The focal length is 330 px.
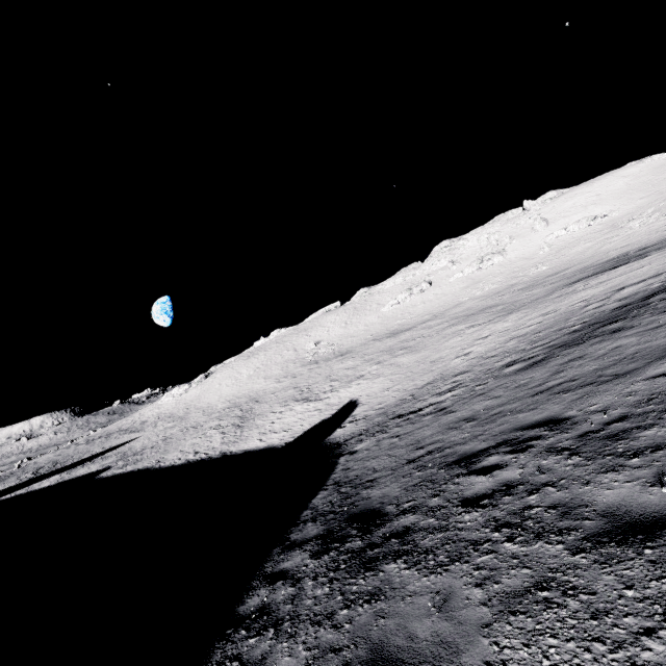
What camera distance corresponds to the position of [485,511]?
4.78 metres

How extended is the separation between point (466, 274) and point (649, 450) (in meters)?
70.7

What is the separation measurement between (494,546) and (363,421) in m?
20.9

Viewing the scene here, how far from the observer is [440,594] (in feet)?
11.6

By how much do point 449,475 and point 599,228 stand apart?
65485mm

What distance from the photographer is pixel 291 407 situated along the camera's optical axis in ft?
133

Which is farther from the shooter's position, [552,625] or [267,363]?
[267,363]

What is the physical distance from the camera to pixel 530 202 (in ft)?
243

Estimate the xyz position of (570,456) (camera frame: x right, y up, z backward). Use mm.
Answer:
(3676, -1907, -5148)

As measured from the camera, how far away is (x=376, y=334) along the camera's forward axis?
64.9m

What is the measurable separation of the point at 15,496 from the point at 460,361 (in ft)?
198

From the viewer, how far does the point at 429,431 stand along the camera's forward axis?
1205 cm

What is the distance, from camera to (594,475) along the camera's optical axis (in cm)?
439

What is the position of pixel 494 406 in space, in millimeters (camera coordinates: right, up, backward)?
(5243, -2377, -10789)

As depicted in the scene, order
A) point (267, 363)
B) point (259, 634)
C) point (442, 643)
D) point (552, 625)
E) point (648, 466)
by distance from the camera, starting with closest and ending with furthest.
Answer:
point (552, 625) → point (442, 643) → point (648, 466) → point (259, 634) → point (267, 363)

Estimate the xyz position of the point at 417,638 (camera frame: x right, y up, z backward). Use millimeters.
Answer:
(790, -2845, -3102)

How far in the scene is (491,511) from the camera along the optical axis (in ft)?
15.4

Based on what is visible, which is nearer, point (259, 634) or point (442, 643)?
point (442, 643)

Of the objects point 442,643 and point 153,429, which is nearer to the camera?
point 442,643

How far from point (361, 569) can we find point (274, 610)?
1.37 m

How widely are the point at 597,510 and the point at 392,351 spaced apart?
135ft

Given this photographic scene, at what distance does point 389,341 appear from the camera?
51938 millimetres

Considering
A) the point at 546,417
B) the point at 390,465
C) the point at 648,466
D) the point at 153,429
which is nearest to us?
the point at 648,466
